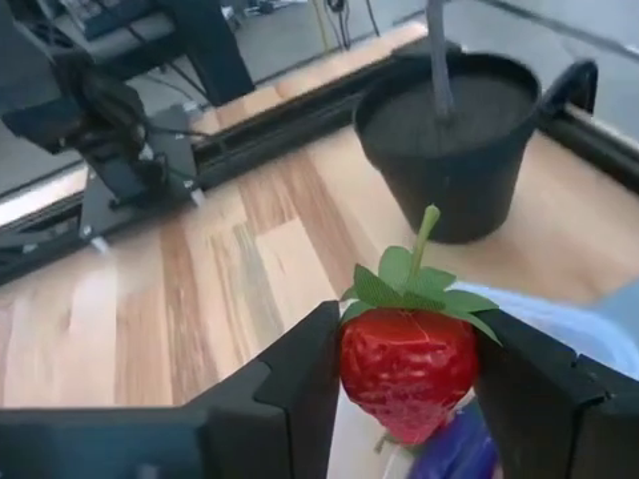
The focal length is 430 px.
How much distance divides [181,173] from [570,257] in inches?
14.35

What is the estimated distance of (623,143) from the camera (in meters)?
0.31

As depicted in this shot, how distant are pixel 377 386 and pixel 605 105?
6.847 feet

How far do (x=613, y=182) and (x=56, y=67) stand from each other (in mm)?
438

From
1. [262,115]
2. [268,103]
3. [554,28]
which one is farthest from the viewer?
[554,28]

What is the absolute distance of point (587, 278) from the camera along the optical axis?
0.26 metres

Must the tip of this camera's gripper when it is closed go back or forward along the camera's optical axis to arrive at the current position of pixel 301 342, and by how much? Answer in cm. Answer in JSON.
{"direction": "back", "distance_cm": 2.7}

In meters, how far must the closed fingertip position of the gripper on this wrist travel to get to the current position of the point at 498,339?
0.03

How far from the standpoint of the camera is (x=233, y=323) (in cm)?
33.5

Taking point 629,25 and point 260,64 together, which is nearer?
point 629,25

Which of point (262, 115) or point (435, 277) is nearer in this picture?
point (435, 277)

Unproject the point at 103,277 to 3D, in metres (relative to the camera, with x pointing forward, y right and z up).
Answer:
(0.426, -0.201, -0.036)

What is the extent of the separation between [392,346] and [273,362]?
0.085ft

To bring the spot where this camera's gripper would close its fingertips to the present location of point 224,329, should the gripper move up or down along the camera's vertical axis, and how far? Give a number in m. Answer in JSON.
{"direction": "down", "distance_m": 0.049}

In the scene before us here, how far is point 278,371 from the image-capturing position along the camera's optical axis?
2.72 inches

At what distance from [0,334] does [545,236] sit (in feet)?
1.54

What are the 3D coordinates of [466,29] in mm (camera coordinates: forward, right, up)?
(2507, 879, 1253)

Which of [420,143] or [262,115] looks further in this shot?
[262,115]

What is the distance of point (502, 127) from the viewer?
0.856 ft

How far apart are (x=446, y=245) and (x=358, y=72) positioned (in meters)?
0.29

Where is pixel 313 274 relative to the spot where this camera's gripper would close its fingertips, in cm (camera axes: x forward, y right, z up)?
(23.5, -2.6, -0.9)

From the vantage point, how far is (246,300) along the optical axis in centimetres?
34.8

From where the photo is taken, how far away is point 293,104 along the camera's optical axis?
0.51 metres

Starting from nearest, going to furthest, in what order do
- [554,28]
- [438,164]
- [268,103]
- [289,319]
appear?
[438,164], [289,319], [268,103], [554,28]

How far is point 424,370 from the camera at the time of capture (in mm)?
84

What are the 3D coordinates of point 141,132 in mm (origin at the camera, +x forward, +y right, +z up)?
(436, -170, 103)

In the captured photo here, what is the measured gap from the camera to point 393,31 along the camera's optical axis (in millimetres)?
598
